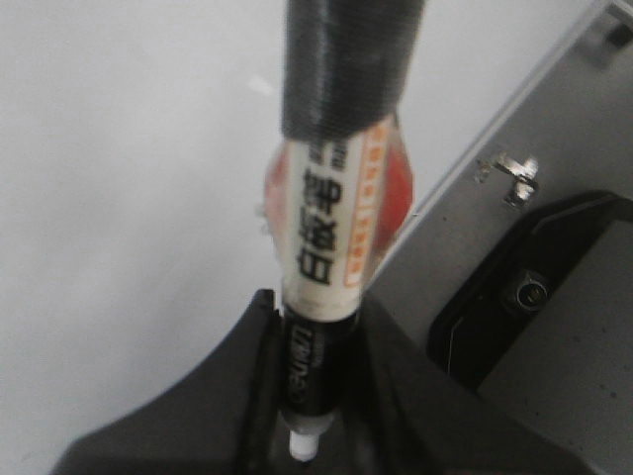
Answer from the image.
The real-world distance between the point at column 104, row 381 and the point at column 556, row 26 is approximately 392 millimetres.
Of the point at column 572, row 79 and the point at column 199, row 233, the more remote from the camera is the point at column 572, row 79.
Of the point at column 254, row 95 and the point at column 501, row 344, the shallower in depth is the point at column 254, row 95.
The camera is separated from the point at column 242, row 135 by 236 millimetres.
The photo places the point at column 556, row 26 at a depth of 374 millimetres.
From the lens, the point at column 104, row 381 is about 255 millimetres away.
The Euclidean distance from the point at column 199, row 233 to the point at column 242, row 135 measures 55 millimetres.
